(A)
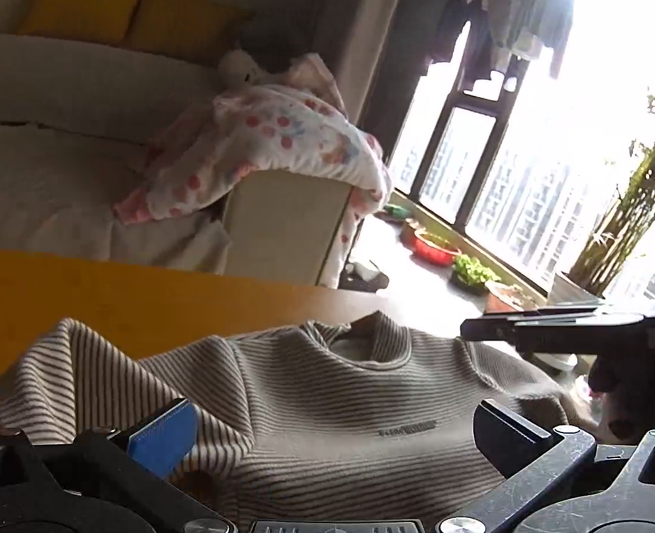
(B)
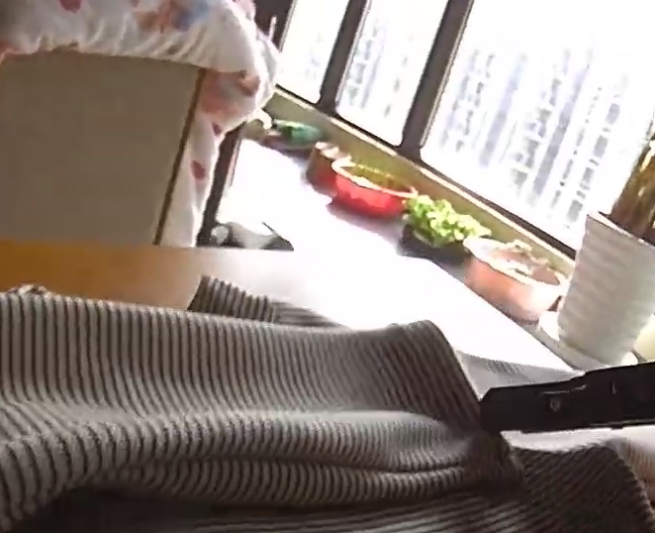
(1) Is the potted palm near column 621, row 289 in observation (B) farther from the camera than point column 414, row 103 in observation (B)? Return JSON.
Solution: {"value": false}
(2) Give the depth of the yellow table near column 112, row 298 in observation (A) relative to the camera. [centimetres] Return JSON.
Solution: {"value_cm": 34}
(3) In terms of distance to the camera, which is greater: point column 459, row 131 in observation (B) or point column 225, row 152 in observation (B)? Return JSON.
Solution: {"value": "point column 459, row 131 in observation (B)"}
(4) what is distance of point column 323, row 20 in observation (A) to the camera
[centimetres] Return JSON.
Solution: {"value_cm": 114}
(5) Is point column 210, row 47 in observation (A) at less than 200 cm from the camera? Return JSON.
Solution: {"value": true}
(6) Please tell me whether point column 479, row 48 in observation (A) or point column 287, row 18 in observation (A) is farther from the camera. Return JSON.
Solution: {"value": "point column 479, row 48 in observation (A)"}
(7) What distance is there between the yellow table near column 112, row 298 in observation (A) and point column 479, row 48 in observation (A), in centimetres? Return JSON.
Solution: {"value_cm": 293}
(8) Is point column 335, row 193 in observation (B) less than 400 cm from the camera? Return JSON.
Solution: {"value": true}
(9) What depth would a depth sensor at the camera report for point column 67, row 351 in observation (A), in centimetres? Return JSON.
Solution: {"value_cm": 16}
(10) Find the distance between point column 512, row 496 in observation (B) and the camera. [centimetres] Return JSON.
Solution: {"value_cm": 27}
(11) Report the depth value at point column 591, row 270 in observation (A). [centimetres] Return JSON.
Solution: {"value_cm": 174}
